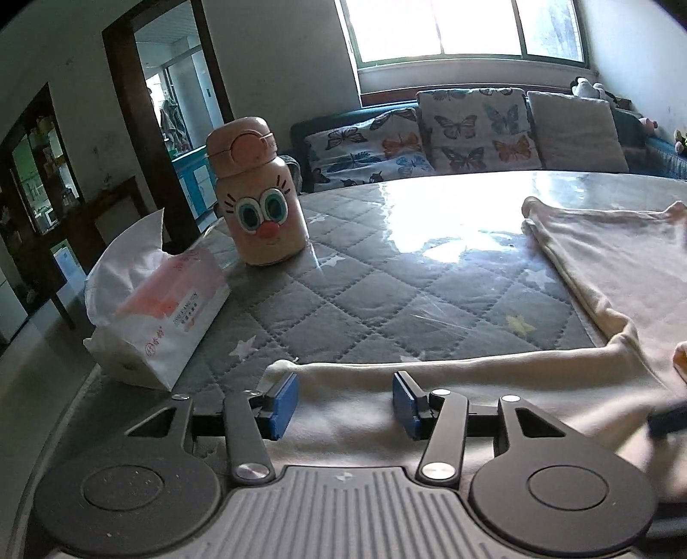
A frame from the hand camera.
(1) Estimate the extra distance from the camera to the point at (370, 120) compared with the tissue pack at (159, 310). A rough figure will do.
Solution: about 49 inches
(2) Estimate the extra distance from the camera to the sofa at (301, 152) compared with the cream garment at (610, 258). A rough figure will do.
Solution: about 55 inches
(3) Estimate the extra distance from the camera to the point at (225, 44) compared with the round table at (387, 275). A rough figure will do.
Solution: about 43 inches
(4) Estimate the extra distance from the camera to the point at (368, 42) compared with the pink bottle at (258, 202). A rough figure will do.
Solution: about 62 inches
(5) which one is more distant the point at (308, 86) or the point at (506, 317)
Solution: the point at (308, 86)
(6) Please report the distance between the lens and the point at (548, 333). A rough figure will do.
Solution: about 7 inches
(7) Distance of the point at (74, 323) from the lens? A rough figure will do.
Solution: about 79 inches
